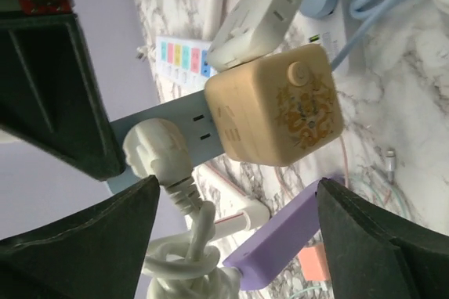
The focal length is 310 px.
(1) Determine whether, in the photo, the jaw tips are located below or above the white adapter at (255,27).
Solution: Below.
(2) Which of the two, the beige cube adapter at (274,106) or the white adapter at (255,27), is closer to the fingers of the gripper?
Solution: The beige cube adapter.
